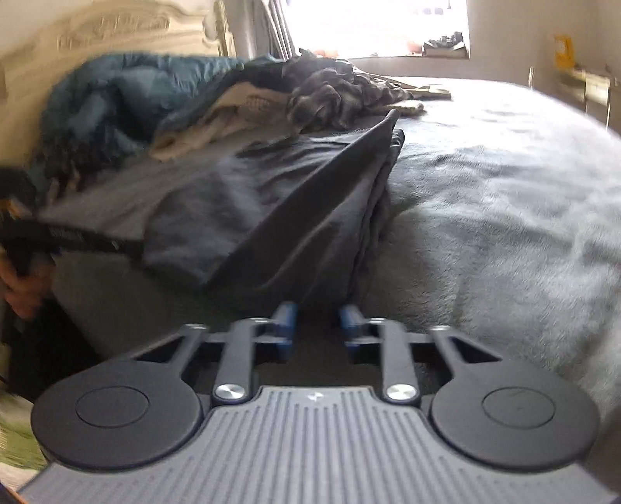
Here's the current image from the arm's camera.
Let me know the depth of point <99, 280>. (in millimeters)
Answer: 247 mm
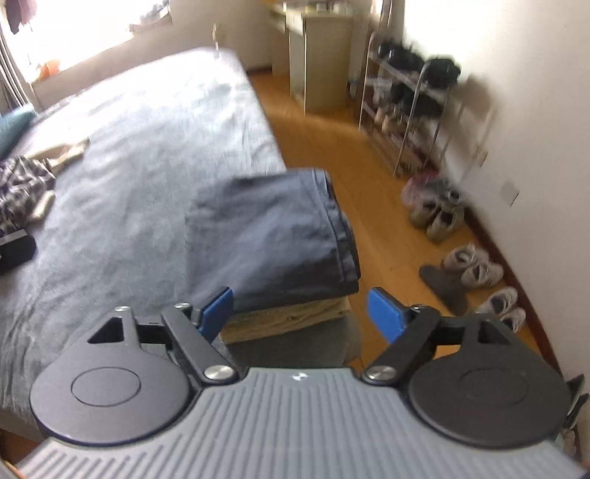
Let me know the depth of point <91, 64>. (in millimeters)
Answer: 1440 mm
